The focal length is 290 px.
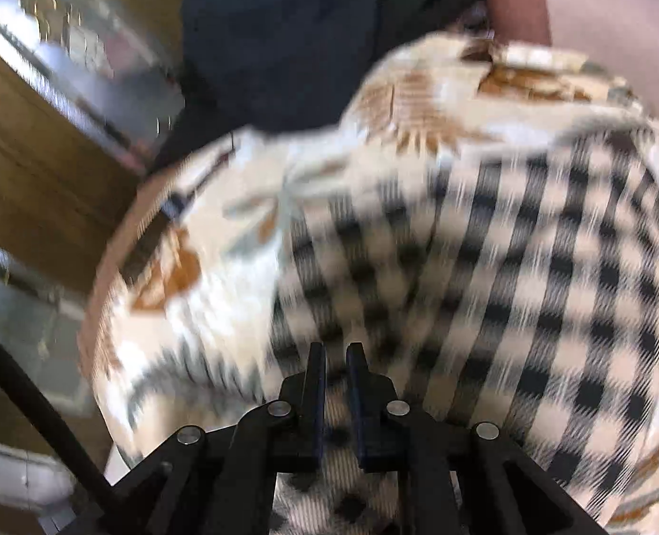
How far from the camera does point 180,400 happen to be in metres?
0.232

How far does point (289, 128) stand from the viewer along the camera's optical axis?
32.6 cm

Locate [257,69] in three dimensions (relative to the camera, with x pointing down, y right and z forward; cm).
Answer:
(-24.5, -8.8, 28.9)

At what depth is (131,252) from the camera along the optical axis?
39.3cm

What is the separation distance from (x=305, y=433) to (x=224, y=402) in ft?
0.590

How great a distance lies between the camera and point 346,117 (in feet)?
1.013

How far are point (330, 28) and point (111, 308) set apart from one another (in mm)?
493

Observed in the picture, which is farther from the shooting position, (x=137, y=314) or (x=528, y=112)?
(x=137, y=314)

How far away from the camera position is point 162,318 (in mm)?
291

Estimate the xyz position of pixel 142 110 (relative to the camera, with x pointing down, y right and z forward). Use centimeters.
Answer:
(-49.2, -58.3, 66.8)

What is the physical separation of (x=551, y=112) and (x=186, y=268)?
44.2cm

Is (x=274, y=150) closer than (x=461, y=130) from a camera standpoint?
No

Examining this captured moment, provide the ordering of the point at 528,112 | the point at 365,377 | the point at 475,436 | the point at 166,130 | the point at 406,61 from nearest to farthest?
the point at 475,436
the point at 365,377
the point at 528,112
the point at 406,61
the point at 166,130

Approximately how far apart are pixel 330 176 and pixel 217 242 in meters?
0.139

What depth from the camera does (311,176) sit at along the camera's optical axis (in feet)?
0.940

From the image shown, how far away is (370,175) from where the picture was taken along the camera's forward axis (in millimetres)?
257

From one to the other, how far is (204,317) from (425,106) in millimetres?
322

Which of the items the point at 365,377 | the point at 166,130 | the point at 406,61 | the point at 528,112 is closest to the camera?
the point at 365,377

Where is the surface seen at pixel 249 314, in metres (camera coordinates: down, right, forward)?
(0.040, -0.070, 0.244)

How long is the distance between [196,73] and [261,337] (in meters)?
0.394

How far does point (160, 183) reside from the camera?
1.513 ft

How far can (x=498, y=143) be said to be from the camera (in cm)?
22.4
